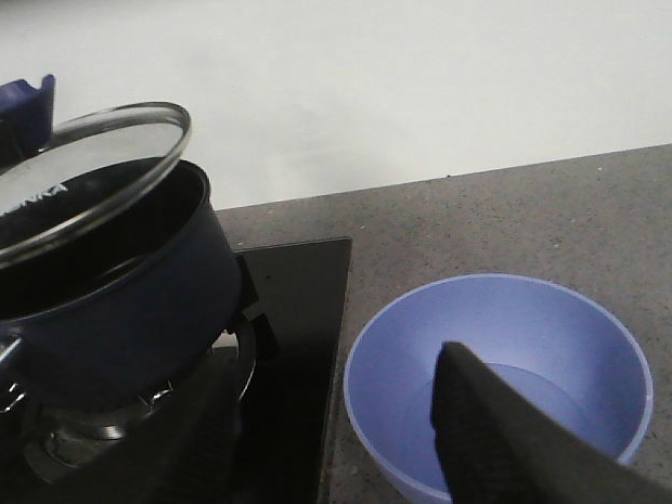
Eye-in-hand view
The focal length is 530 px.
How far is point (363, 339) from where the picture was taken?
The depth is 12.7 in.

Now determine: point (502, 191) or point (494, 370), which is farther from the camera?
Point (502, 191), it's more distant.

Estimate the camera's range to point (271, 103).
Somewhere near 22.0 in.

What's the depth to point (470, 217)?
About 20.4 in from the camera.

